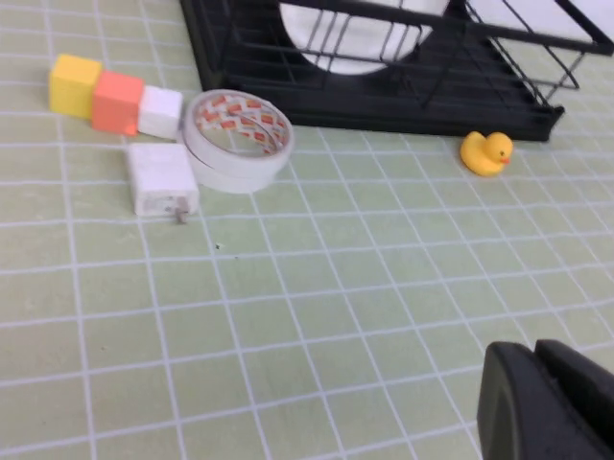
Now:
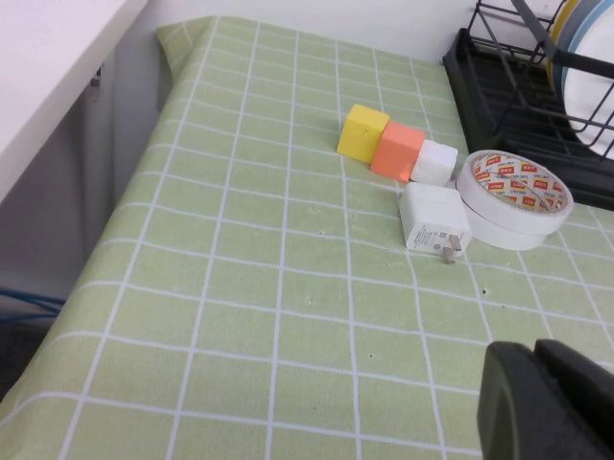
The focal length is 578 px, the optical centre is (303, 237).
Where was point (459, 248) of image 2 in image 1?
[186, 210]
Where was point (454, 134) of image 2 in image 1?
[184, 66]
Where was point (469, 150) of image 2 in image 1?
[200, 84]
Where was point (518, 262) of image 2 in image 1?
[251, 205]
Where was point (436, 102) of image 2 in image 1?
[165, 27]
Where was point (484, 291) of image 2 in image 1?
[218, 246]
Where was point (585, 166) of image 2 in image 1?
[309, 92]
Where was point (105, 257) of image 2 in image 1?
out of view
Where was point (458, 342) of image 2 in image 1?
[192, 308]
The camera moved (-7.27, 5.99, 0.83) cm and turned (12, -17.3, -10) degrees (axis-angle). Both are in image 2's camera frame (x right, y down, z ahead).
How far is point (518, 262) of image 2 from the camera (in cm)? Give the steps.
In image 1: (251, 205)
Lens distortion: small
Corrected for the turn = (251, 205) rotated by (-12, 17.3, 10) degrees = (423, 335)
Shift in x = 423 - 518 = -95 px
Pixels from centre = 423 - 303 = 120 px
Depth = (focal length × move right - pixels from centre × move ahead) / shift = (578 × (-7.27) - 120 × 0.83) / (-95) = (-4202.06 - 99.6) / (-95) = -4301.66 / (-95) = 45.3 cm
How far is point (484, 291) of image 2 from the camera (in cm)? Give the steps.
In image 1: (218, 246)
Lens distortion: small
Corrected for the turn = (218, 246) rotated by (-12, 17.3, 10) degrees = (382, 370)
Shift in x = 382 - 484 = -102 px
Pixels from centre = 382 - 303 = 79 px
Depth = (focal length × move right - pixels from centre × move ahead) / shift = (578 × (-7.27) - 79 × 0.83) / (-102) = (-4202.06 - 65.57) / (-102) = -4267.63 / (-102) = 41.8 cm
